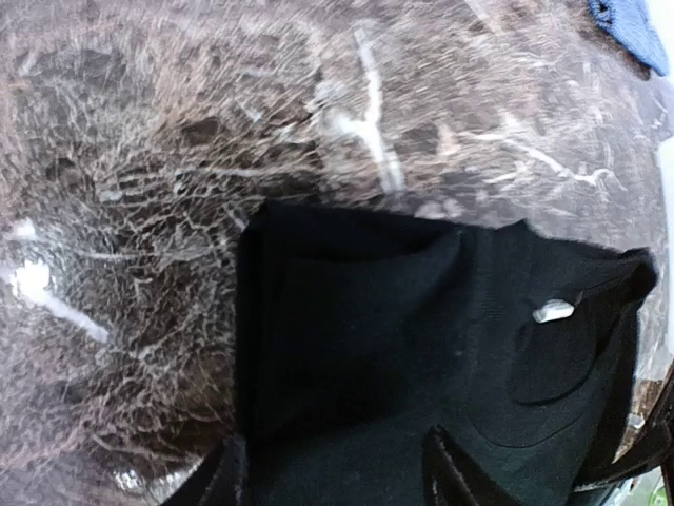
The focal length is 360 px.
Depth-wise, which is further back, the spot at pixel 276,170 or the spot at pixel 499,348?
spot at pixel 499,348
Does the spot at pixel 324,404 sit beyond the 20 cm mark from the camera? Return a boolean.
false
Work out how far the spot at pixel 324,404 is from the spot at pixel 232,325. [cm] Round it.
4
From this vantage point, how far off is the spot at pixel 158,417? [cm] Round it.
10
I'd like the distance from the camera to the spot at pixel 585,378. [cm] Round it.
17
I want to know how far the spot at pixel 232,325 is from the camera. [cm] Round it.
11
